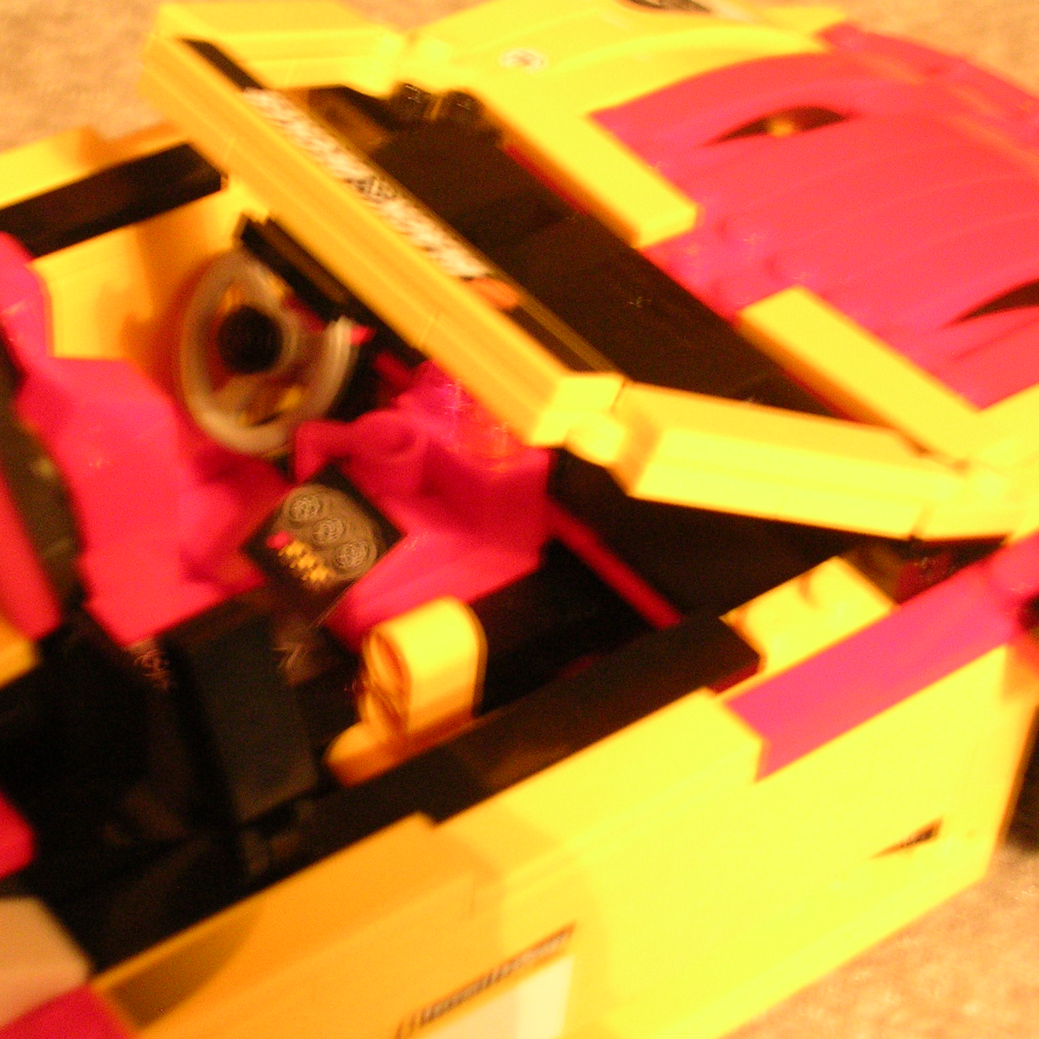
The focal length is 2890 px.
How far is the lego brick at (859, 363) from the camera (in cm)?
30.4
